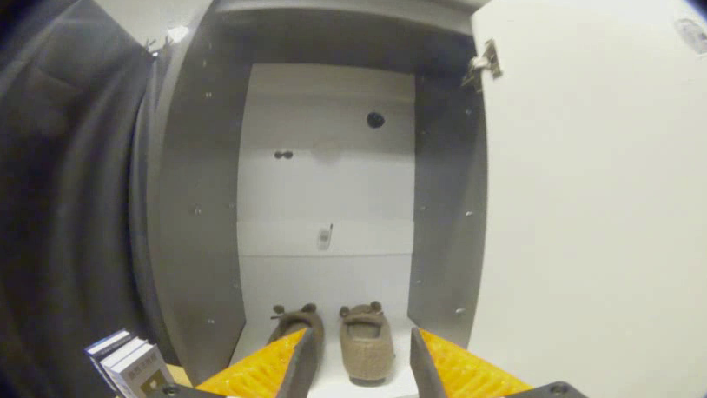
Measured in 3D, the distance from the spot at pixel (419, 28) to the spot at pixel (188, 344) is 550mm.
The estimated depth of the spot at pixel (419, 28) from the camera is 338mm.
The range from the camera to the spot at pixel (502, 218) is 284mm.
The segment joining the spot at pixel (410, 115) and the spot at pixel (502, 218) has a length of 394mm.
The image puts the spot at pixel (468, 198) at a depth of 363mm.
The range from the camera to the spot at pixel (564, 202) is 199mm.
